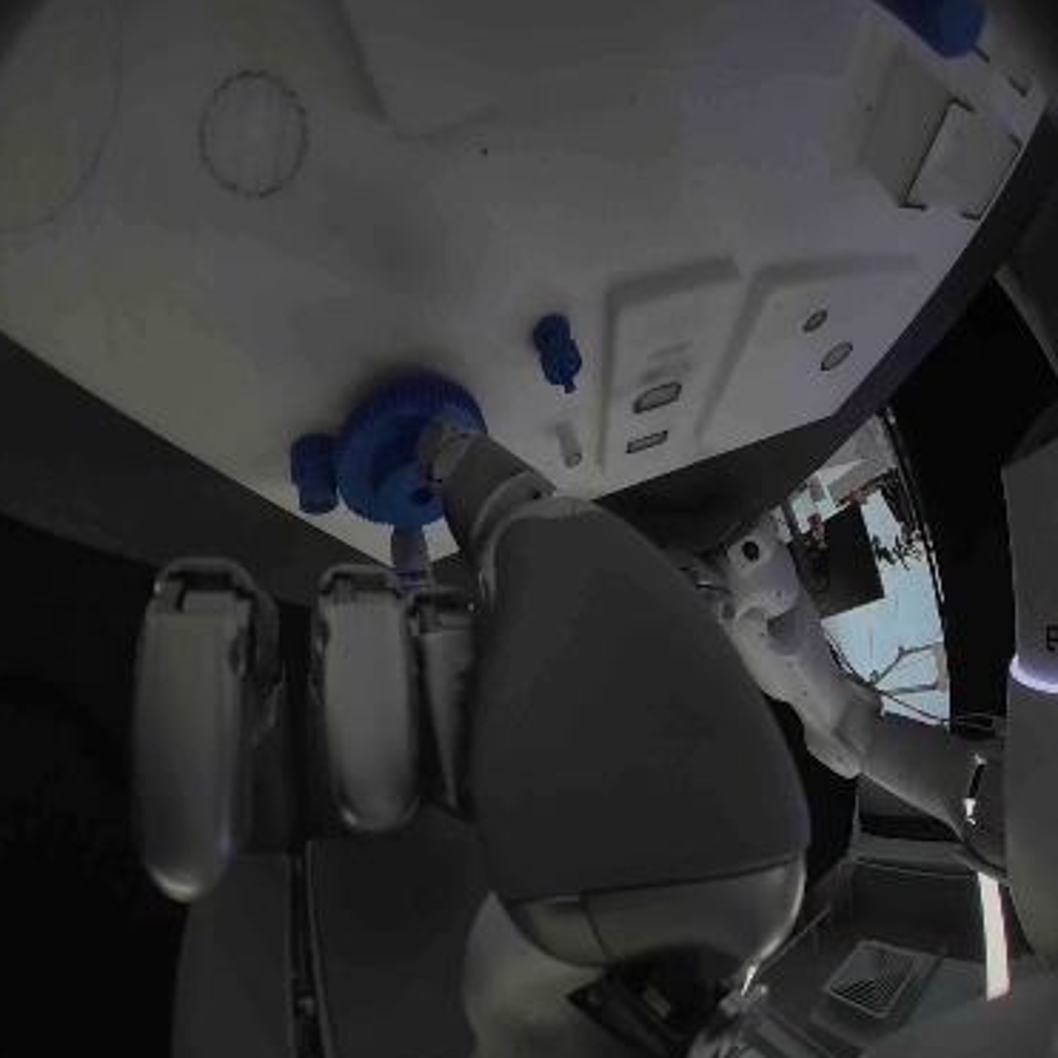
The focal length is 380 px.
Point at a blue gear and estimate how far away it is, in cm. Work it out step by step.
Pixel: (375, 452)
Opposite edges: (368, 516), (440, 377)
Size in pixels = √((440 − 368)² + (516 − 377)²) = 157 px
Physical size ≈ 5.9 cm
Depth = focal length × physical size / size in pixels = 380 × 5.9 / 157 = 14.3 cm
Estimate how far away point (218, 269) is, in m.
0.069
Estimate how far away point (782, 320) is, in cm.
12.9
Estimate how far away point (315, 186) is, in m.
0.064
